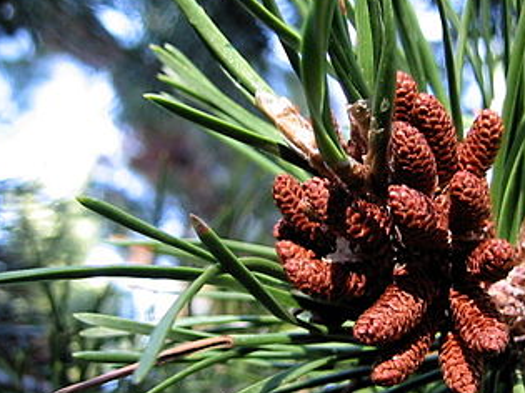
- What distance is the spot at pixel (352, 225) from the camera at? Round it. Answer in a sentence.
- The spot at pixel (352, 225) lies at roughly 19 centimetres from the camera.
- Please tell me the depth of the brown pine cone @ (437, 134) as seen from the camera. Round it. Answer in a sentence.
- Relative to the camera, the brown pine cone @ (437, 134) sits at a depth of 20 centimetres.
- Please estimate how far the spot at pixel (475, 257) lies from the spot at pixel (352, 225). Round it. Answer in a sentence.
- The direct distance between the spot at pixel (475, 257) and the spot at pixel (352, 225) works out to 3 centimetres.
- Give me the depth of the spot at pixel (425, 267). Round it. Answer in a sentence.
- The camera is separated from the spot at pixel (425, 267) by 21 centimetres.
